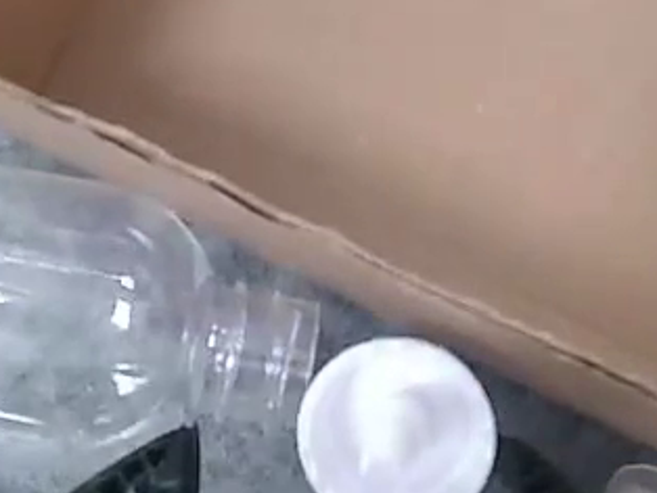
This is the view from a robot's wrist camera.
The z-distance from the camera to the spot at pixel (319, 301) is 0.157 metres.
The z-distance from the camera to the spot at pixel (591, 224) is 0.161 metres.
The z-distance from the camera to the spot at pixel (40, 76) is 0.162 metres.
